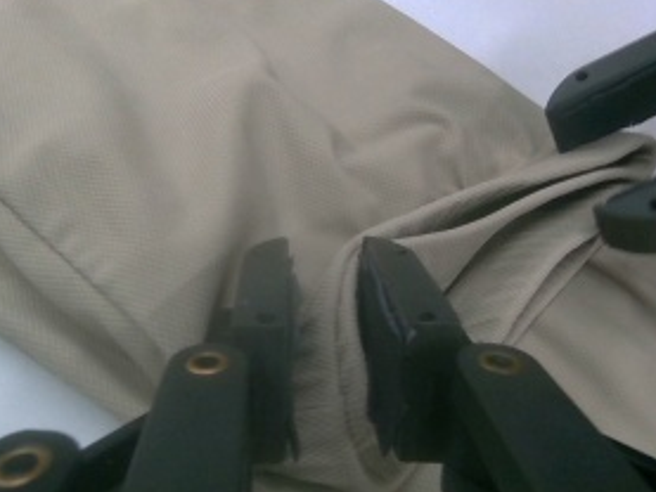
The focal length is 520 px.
**How much more distant from the viewpoint is the point at (98, 76) than the point at (110, 450)? Tell me briefly.**
Close to 8.2cm.

**How much more distant from the viewpoint is the point at (486, 112) than the point at (420, 180)? Tell me briefly.**
Close to 2.3cm.

**How much more distant from the viewpoint is the point at (219, 76) than the point at (458, 268)? Tell me briefly.**
Close to 3.0cm.

**What depth would a depth sensor at the camera report for the point at (389, 48)? Tell me briefly.**
Around 18.3cm.

**need distance the point at (110, 450) to the point at (458, 268)
Tell me briefly.**
About 8.6cm.

